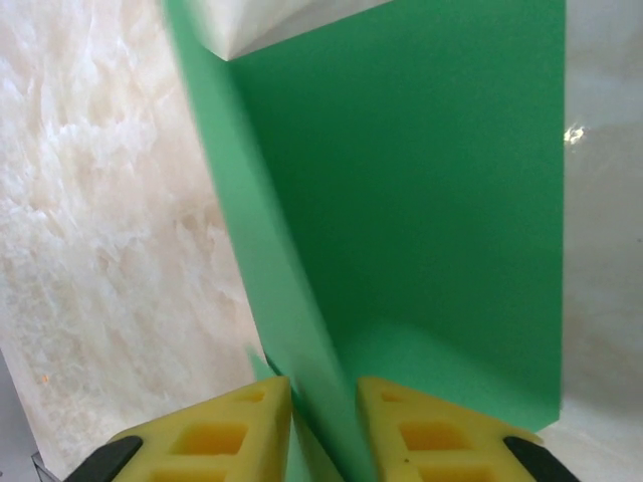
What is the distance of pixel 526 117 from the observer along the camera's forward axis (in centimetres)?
8.2

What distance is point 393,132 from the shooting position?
0.327 feet

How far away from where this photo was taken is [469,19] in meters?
0.08

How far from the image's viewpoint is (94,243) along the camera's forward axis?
0.23 m

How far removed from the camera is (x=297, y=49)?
4.34 inches

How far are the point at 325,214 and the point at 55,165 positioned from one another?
19.5 cm

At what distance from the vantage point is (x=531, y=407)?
0.320 ft

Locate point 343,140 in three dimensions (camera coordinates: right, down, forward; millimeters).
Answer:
(6, -29, 108)

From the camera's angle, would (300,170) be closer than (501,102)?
No

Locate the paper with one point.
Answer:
(301, 331)

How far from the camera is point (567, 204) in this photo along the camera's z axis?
0.08 meters

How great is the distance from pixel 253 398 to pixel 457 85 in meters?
0.08

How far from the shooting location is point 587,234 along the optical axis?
0.270 feet

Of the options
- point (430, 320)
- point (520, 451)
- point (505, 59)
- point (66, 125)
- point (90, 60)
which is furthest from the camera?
point (66, 125)

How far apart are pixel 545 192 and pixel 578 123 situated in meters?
0.01

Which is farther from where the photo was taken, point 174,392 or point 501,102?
point 174,392

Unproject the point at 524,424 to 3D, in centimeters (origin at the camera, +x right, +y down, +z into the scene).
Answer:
(5.2, 4.6, 10.0)

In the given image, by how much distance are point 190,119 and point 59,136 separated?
11.9 centimetres
